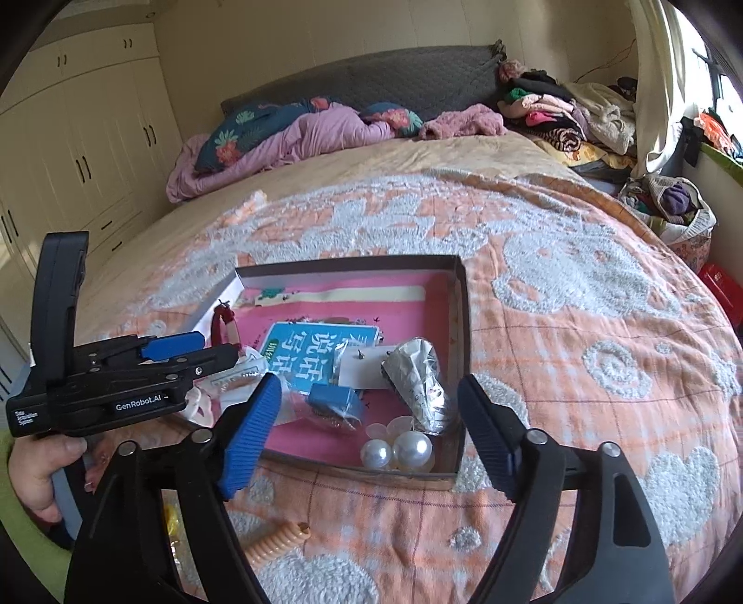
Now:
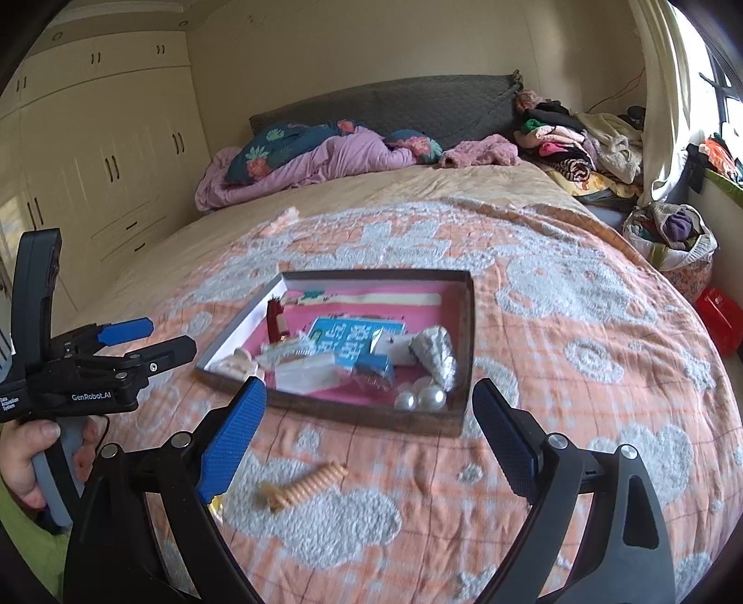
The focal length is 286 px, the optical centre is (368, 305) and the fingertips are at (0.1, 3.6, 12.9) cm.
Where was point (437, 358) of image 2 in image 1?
[419, 388]
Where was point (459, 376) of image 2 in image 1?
[449, 410]
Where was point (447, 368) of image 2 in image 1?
[434, 402]
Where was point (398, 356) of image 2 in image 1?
[369, 379]
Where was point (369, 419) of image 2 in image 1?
[333, 468]
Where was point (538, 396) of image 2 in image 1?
[555, 428]
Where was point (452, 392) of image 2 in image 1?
[440, 435]
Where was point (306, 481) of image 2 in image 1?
[264, 541]
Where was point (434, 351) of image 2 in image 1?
[415, 376]
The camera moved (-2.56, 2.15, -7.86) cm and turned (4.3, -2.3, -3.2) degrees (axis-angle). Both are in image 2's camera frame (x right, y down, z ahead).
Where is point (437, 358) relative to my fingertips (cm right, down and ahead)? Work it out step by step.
Match in image 1: (419, 388)
Lens distortion: small
Without the rotation = (419, 388) rotated by (-4.3, 2.3, 3.2) degrees = (427, 416)
Parallax in y = 416 - 358 = 58 px
Pixels from centre = 416 - 305 = 111 px
Depth = (focal length * move down - pixels from centre * move ahead) / parallax = (286 * 2.15 - 111 * (-7.86)) / 58 = (614.9 - (-872.46)) / 58 = 1487.36 / 58 = 25.6 cm
Right of the camera ≈ 6.3 cm
Down from the camera ≈ 4.9 cm
From the fingertips = (right, down, depth) - fingertips = (6.3, 4.9, 25.6) - (0.1, 3.6, 12.9) = (6.2, 1.3, 12.7) cm
Between the fingers? no
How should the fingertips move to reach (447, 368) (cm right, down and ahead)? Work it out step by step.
Match in image 1: (434, 402)
Lens distortion: small
Without the rotation = (434, 402) rotated by (-4.3, 2.3, 3.2) degrees = (442, 432)
Parallax in y = 432 - 368 = 64 px
Pixels from centre = 432 - 305 = 127 px
Depth = (focal length * move down - pixels from centre * move ahead) / parallax = (286 * 2.15 - 127 * (-7.86)) / 64 = (614.9 - (-998.22)) / 64 = 1613.12 / 64 = 25.2 cm
Right of the camera ≈ 7.3 cm
Down from the camera ≈ 5.8 cm
From the fingertips = (right, down, depth) - fingertips = (7.3, 5.8, 25.2) - (0.1, 3.6, 12.9) = (7.2, 2.2, 12.3) cm
Between the fingers? no
